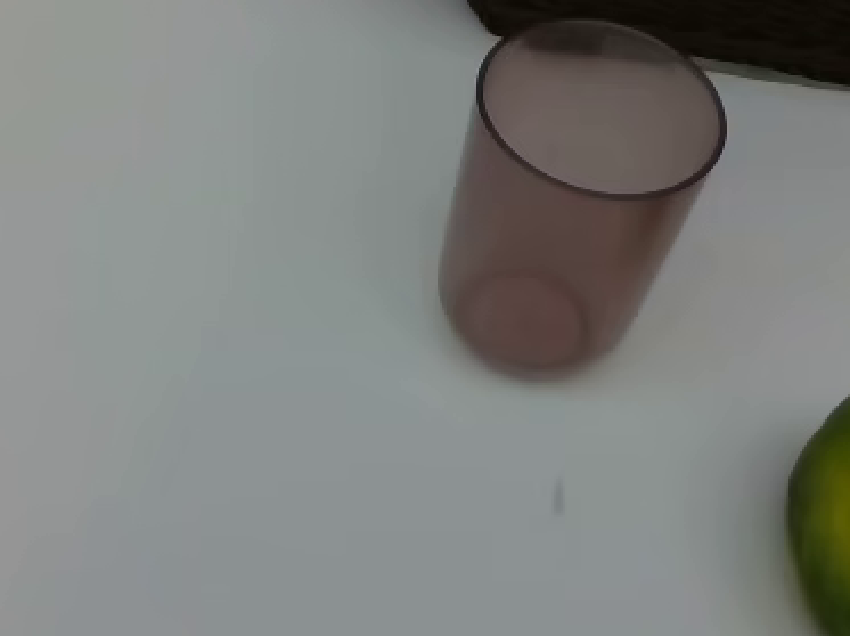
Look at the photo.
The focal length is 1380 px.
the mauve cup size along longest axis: 10.8 cm
